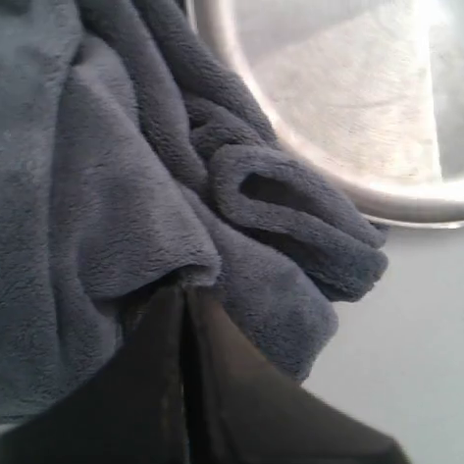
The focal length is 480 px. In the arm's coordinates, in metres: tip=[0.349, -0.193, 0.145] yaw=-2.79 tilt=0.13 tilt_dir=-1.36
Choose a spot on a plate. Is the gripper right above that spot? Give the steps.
Plate: pixel (338, 88)
Going straight down, the gripper lands at: (179, 242)
Offset right in the image ≈ 0.090 m
Offset up in the image ≈ 0.065 m
Image right, in the arm's axes = (cos(yaw), sin(yaw)) = (cos(-2.79), sin(-2.79)) = (-0.939, -0.344)
Image up, in the arm's axes = (-sin(yaw), cos(yaw)) = (0.344, -0.939)
Move = offset right · image right + offset up · image up = 0.090 · (-0.939, -0.344) + 0.065 · (0.344, -0.939) = (-0.062, -0.092) m
New position = tip + move = (0.349, -0.193) + (-0.062, -0.092) = (0.287, -0.285) m
Distance to move = √((-0.062)² + (-0.092)²) = 0.111 m
Lined up (within 0.02 m)? 0.111 ≥ 0.02, so no
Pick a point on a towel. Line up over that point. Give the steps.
Towel: pixel (16, 196)
Going straight down, the gripper lands at: (179, 242)
Offset right in the image ≈ -0.065 m
Offset up in the image ≈ 0.021 m
Image right, in the arm's axes = (cos(yaw), sin(yaw)) = (cos(-2.79), sin(-2.79)) = (-0.939, -0.344)
Image up, in the arm's axes = (-sin(yaw), cos(yaw)) = (0.344, -0.939)
Move = offset right · image right + offset up · image up = -0.065 · (-0.939, -0.344) + 0.021 · (0.344, -0.939) = (0.068, 0.003) m
New position = tip + move = (0.349, -0.193) + (0.068, 0.003) = (0.417, -0.190) m
Distance to move = √(0.068² + 0.003²) = 0.068 m
Lined up before moving (within 0.02 m)? 0.068 ≥ 0.02, so no
